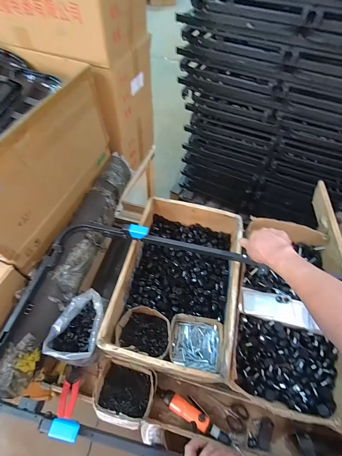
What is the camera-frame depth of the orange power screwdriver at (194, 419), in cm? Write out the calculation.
Opposite edges: (157, 389), (231, 443)
True size across the line of sight ≈ 26.8 cm
Size in pixels = √((231 − 157)² + (443 − 389)²) = 92 px
Focal length ≈ 240 px
Distance from the camera = focal length × true size / size in pixels = 240 × 26.8 / 92 = 69.9 cm
